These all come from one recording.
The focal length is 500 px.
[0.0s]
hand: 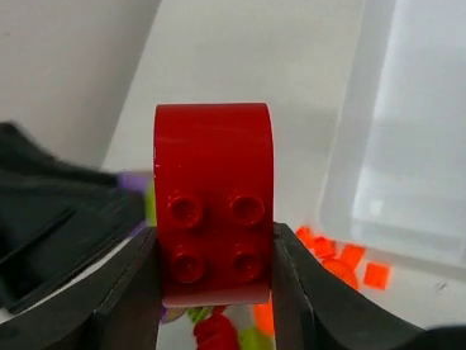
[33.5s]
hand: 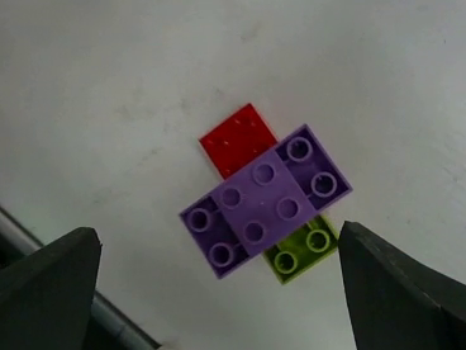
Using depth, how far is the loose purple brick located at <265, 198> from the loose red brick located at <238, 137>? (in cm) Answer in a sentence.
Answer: The direct distance between the loose purple brick located at <265, 198> and the loose red brick located at <238, 137> works out to 5.2cm.
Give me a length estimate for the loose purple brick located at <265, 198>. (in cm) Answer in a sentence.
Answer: Along its longest axis, the loose purple brick located at <265, 198> measures 6.2cm.
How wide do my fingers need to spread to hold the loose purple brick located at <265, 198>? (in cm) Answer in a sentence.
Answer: The loose purple brick located at <265, 198> has a width of 3.1cm.
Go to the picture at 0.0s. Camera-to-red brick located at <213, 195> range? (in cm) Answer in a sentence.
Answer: The z-distance from the camera to the red brick located at <213, 195> is 13.3cm.
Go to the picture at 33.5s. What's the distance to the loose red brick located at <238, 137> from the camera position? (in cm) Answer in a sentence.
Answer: Along the camera's viewing axis, the loose red brick located at <238, 137> is 23.7cm out.
